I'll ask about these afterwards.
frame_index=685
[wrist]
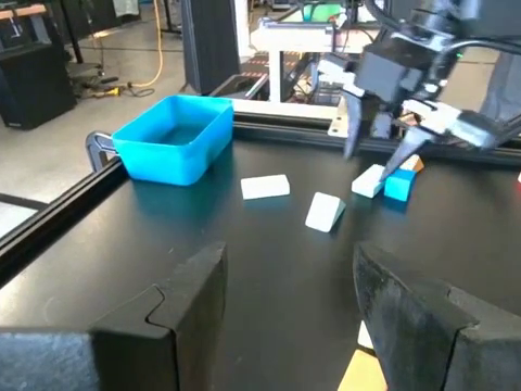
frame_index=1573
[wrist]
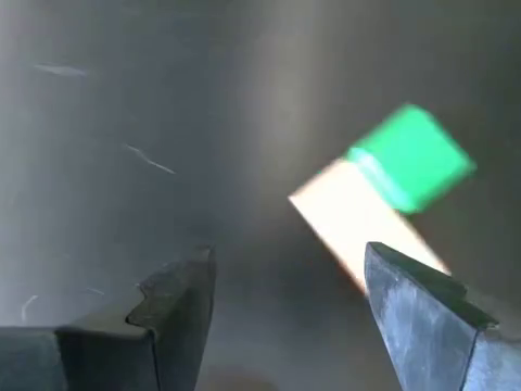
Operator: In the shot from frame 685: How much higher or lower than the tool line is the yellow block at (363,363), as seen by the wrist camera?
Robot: Down: 5.7 inches
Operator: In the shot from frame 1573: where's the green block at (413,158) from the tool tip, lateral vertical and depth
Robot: Right: 1.8 inches, up: 1.0 inches and forward: 1.3 inches
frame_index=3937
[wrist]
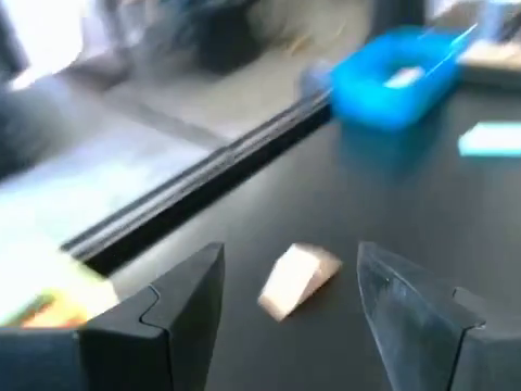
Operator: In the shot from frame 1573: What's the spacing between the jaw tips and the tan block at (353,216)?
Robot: 2.3 inches
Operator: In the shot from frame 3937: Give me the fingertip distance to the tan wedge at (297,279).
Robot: 6.7 inches
